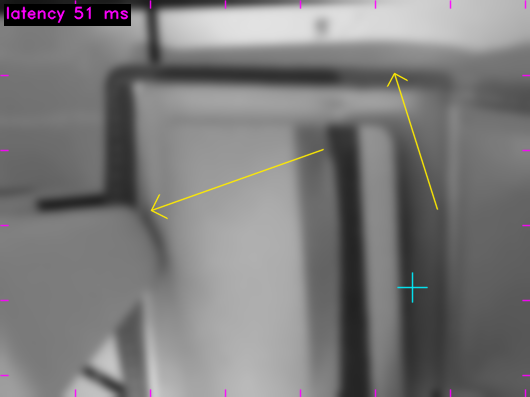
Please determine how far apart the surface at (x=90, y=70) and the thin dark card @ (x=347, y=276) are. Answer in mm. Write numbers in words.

ninety-seven millimetres

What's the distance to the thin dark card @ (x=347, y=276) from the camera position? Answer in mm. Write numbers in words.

one hundred millimetres

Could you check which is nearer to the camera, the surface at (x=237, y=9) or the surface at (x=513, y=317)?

the surface at (x=513, y=317)

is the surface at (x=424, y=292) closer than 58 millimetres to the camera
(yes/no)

no

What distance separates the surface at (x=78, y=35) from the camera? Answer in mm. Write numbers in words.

one hundred seventy millimetres

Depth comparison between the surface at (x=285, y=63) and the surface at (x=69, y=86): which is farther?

the surface at (x=69, y=86)

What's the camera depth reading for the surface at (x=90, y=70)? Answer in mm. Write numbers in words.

one hundred sixty-nine millimetres

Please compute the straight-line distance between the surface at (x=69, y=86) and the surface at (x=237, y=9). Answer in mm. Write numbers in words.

sixty-six millimetres

